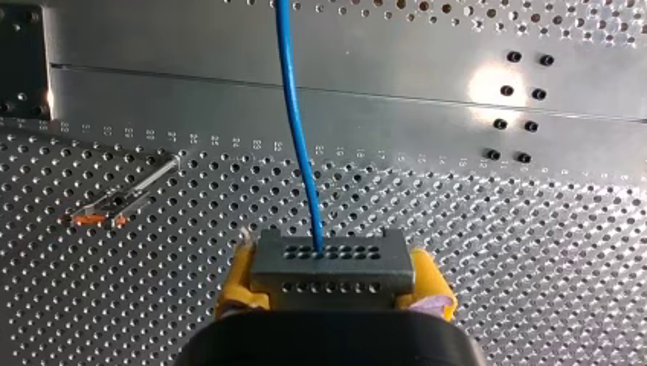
How far is pixel (139, 293) from where the picture was taken? Answer in cm. 48.5 cm
Tell me the distance from the camera to pixel (28, 170). Answer in cm. 44.7 cm
What is the Euclidean distance between pixel (28, 170) and pixel (618, 98)? Answer in cm. 56.5 cm
How far from the camera would you say pixel (615, 258) is? Answer in cm. 47.8 cm
Depth reading at pixel (618, 98)? Answer in cm. 42.8 cm
I want to know how far pixel (557, 177) is from pixel (139, 293). Answer in cm. 44.1 cm
How far off is pixel (594, 81) from pixel (295, 185)? Answer in cm. 29.3 cm
